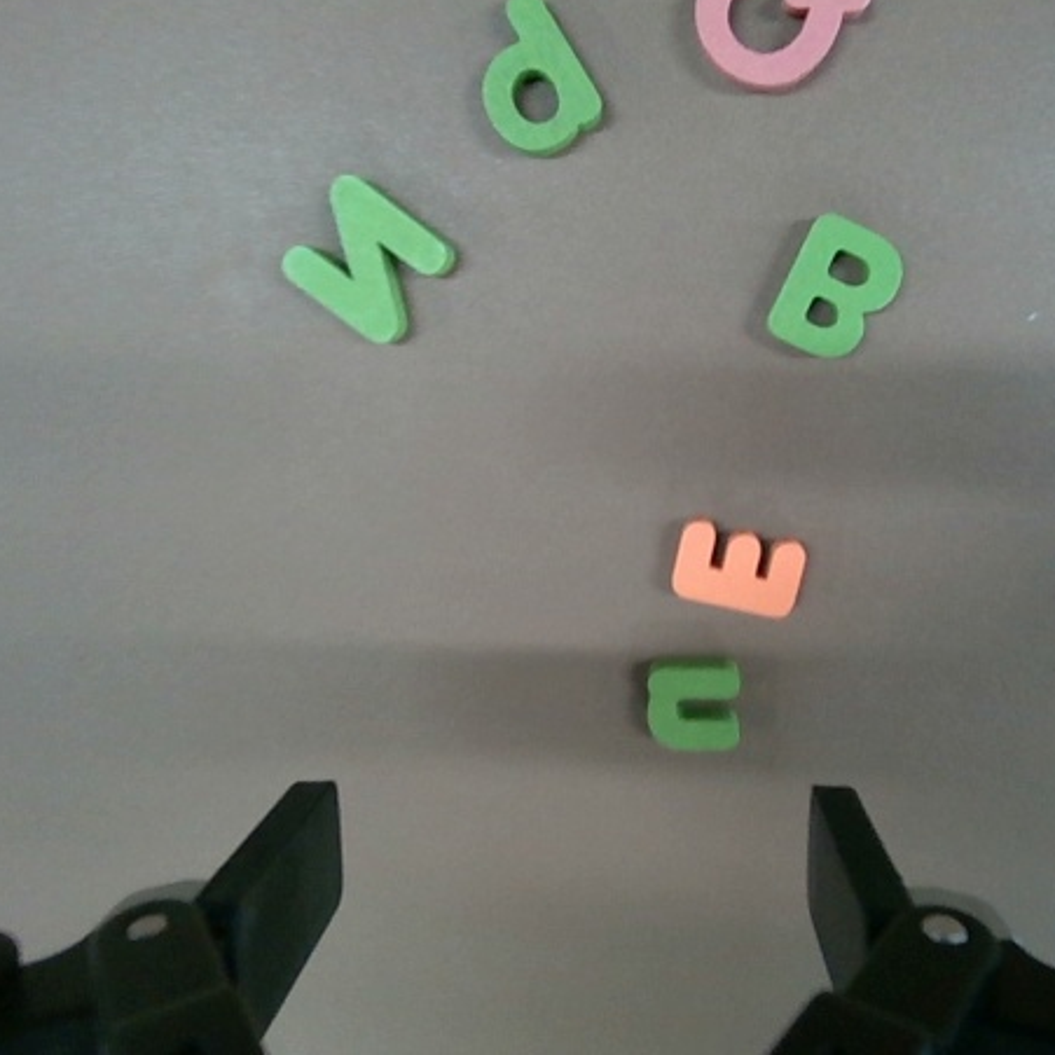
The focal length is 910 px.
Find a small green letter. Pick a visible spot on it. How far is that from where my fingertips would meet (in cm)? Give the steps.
Where the fingertips would meet: pixel (572, 846), depth ≈ 16.4 cm
Small green letter: pixel (541, 54), depth ≈ 20.5 cm
Forward = object depth − fingertip depth = 20.5 − 16.4 = 4.1 cm
Right of the fingertips ≈ -1.0 cm
Down from the fingertips ≈ -16.4 cm
Distance = √(forward² + right² + down²) = √(4.1² + (-1.0)² + (-16.4)²) = 16.9 cm
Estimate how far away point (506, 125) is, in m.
0.21
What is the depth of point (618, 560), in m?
0.24
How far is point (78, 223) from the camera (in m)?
0.22
